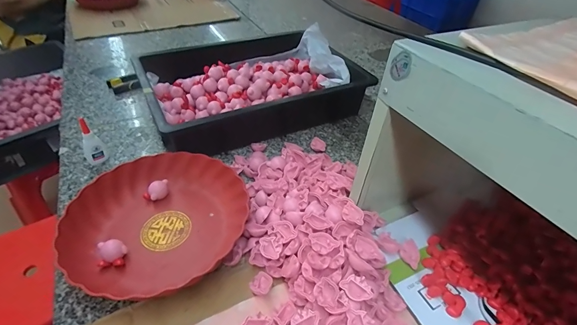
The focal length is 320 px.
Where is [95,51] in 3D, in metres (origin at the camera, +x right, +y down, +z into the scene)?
(-0.525, -0.303, 0.867)

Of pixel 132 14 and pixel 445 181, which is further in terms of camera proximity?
pixel 132 14

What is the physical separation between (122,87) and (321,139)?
1.541 feet

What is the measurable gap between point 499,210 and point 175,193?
50.9 centimetres

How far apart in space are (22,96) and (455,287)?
48.37 inches

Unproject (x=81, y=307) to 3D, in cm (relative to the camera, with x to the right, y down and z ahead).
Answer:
(-24.5, 17.1, 37.8)

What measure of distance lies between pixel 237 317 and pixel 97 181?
0.284 meters

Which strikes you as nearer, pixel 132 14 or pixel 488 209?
pixel 488 209

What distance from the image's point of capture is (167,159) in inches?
20.59

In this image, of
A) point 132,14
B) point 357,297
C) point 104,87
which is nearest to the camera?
point 357,297

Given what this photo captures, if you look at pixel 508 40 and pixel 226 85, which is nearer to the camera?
pixel 508 40

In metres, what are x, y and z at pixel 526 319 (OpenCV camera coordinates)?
(0.276, 0.182, 0.369)

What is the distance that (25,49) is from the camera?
1.111 metres

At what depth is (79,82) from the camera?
2.396 feet

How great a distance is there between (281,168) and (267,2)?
1.000m

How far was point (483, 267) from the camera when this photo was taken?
417mm

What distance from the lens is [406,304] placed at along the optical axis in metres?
0.385

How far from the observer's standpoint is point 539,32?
355 millimetres

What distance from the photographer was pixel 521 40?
32.6 cm

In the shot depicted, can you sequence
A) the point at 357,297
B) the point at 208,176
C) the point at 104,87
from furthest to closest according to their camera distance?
the point at 104,87 > the point at 208,176 > the point at 357,297

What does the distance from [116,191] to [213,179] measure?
0.144 m

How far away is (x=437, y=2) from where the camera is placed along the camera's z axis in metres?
2.380

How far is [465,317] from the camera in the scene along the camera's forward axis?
1.225ft
